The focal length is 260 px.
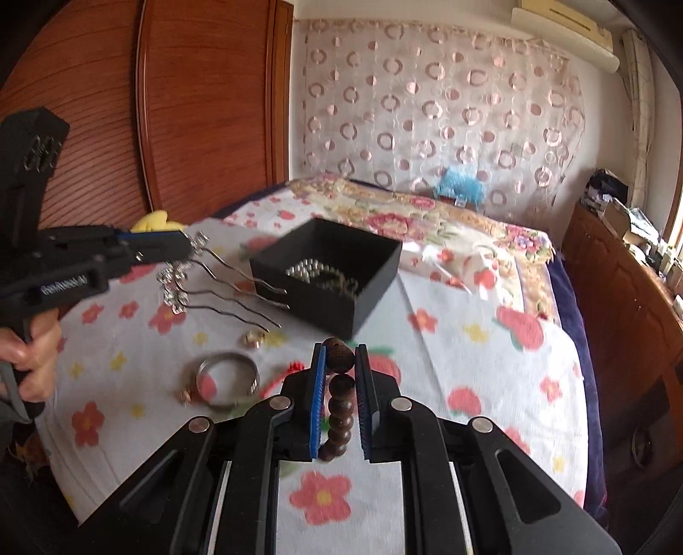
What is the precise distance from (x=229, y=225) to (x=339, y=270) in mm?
245

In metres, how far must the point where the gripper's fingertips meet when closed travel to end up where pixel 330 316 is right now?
0.115

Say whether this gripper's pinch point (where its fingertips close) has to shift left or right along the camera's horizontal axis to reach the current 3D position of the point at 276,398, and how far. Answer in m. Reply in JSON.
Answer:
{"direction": "left", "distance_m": 0.021}

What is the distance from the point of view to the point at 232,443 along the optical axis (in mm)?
64

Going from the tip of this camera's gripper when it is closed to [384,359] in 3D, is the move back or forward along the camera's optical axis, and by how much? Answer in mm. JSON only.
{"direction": "forward", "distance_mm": 108}

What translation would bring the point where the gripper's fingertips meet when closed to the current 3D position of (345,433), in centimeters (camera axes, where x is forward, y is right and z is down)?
(-0.5, 0.2, 4.0)

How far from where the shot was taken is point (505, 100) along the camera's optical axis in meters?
1.194

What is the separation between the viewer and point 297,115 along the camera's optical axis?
188.5 cm

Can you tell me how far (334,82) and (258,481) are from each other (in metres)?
2.281

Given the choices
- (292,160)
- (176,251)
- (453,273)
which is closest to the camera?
(176,251)

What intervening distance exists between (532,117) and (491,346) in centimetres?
193.2

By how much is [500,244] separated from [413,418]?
1.200 metres

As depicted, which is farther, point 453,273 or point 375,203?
point 375,203

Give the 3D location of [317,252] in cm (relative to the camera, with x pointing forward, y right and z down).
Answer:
(35.5, -3.1, -4.8)

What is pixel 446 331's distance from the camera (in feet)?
0.875

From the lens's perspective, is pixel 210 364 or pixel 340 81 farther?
pixel 340 81

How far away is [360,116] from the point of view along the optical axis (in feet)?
5.650

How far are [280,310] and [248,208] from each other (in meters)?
0.808

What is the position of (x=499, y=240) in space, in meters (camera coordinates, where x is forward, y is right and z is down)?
(1.043, 0.737, -0.221)

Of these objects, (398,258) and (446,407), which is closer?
(446,407)

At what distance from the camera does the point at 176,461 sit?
49mm

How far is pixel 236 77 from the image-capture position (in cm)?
79.1

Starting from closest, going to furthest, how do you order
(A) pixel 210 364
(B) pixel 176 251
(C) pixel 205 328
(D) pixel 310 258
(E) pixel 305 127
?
(B) pixel 176 251 < (A) pixel 210 364 < (C) pixel 205 328 < (D) pixel 310 258 < (E) pixel 305 127

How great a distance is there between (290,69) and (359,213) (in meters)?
1.669

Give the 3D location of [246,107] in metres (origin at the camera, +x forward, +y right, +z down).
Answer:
(0.940, -0.427, -0.823)

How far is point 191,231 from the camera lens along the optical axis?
0.428 m

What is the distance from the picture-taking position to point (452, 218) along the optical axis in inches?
45.34
